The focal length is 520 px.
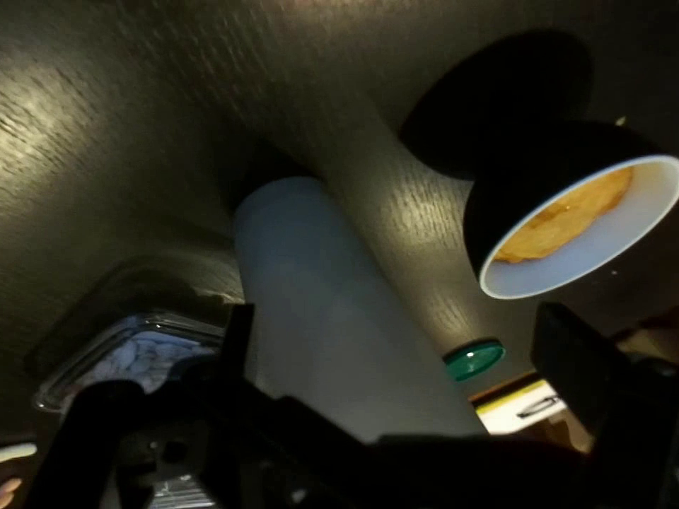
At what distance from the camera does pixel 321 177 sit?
274 mm

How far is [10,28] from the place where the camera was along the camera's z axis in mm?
165

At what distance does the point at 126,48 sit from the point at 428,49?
12.9 centimetres

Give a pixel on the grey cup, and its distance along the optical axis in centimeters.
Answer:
[325,297], 21.1 centimeters

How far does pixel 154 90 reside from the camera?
0.201 m

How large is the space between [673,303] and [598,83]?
1.715 ft

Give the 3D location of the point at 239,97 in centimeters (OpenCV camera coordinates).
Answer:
(-4.3, -6.7, 21.8)

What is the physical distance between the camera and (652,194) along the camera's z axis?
0.970ft

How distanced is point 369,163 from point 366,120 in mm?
30

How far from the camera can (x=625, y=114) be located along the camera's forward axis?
0.330 meters

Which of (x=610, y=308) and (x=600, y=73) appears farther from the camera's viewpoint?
(x=610, y=308)

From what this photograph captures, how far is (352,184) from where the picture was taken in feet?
0.944

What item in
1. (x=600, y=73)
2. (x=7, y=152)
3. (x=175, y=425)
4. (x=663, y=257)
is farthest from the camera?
(x=663, y=257)

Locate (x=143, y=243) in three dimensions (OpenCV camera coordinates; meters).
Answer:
(-0.102, -0.006, 0.265)

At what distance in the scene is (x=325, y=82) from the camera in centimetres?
22.8

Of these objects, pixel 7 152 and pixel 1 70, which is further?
pixel 7 152

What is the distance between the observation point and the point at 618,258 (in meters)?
0.512
